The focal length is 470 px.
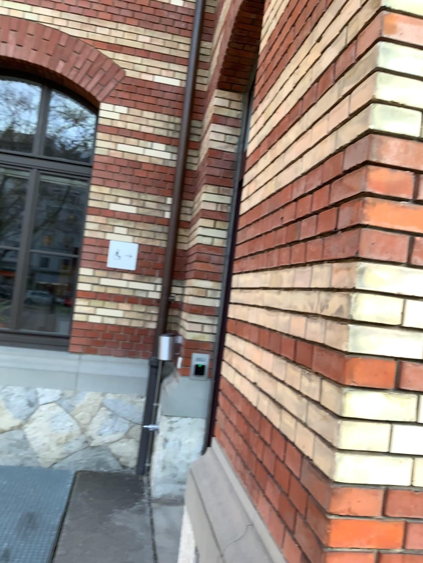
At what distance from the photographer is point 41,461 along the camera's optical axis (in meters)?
4.12

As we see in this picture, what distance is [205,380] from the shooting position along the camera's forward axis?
3.72 m

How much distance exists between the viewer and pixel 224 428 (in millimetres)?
2066

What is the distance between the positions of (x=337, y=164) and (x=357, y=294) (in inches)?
13.9

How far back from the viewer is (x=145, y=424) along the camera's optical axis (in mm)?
4273

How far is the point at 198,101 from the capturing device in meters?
4.43

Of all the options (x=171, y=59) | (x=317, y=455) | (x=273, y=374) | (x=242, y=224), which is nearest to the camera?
(x=317, y=455)

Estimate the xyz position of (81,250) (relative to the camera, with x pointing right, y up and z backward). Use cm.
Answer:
(-120, 23, -439)

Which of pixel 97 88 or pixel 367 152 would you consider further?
pixel 97 88

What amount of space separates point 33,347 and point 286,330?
340 centimetres

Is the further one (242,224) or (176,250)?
(176,250)

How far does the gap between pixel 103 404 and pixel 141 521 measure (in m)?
1.22

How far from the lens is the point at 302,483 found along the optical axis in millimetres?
1133

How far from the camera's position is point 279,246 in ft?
5.26

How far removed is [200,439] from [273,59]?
274 centimetres

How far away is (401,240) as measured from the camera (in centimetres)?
105

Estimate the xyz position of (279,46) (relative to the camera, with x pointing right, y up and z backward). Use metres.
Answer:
(0.29, 0.96, -1.96)

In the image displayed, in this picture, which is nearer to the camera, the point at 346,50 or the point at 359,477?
the point at 359,477

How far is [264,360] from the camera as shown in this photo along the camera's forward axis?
1.62 metres

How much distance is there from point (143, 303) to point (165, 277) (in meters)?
0.32

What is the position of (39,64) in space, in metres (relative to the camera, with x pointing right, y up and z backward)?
(-1.57, 1.94, -4.31)

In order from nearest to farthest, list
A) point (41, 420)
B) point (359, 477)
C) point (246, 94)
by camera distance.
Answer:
point (359, 477) → point (246, 94) → point (41, 420)

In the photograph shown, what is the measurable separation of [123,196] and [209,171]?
1000mm
